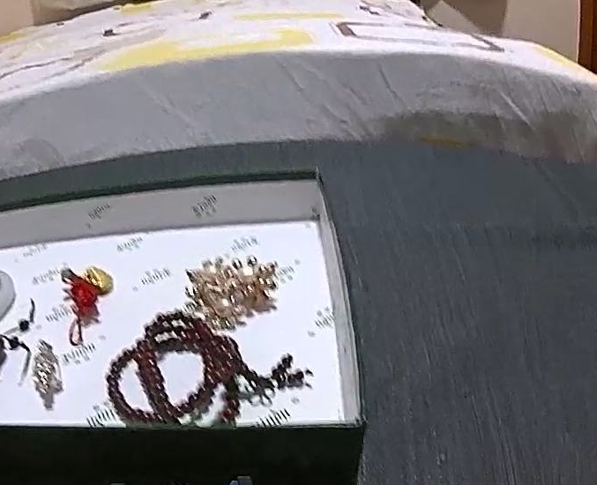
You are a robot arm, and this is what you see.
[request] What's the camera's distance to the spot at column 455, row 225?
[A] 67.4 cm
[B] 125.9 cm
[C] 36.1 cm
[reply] C
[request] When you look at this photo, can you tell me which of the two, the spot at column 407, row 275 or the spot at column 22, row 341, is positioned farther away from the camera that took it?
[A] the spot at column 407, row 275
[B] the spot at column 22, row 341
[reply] A
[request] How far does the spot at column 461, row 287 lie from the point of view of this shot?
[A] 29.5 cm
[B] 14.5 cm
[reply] A
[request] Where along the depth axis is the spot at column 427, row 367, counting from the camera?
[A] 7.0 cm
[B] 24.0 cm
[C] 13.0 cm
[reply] B
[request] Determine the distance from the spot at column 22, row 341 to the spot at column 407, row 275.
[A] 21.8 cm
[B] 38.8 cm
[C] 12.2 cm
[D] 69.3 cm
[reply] A
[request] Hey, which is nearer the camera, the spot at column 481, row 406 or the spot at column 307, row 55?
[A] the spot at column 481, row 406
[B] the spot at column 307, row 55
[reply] A
